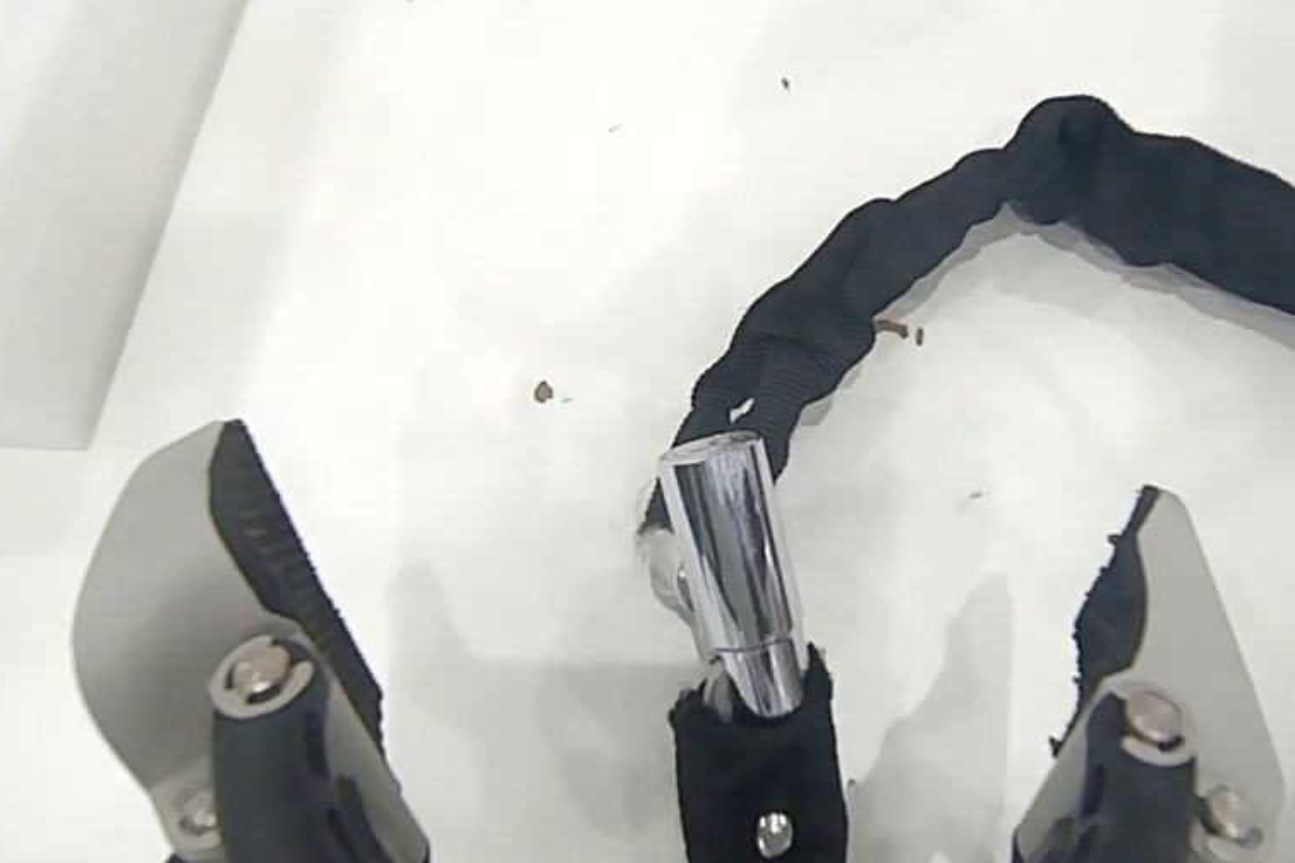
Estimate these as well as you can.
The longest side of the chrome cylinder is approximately 4.8cm.
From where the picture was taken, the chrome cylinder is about 13.7cm away.
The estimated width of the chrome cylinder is 1.9cm.
